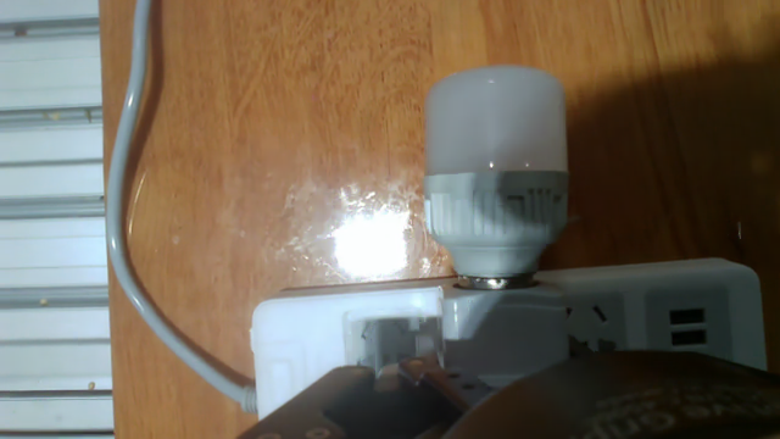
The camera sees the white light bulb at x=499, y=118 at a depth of 172 mm.
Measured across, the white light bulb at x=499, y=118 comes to 46 mm.
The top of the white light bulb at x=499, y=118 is 95 mm above the table.
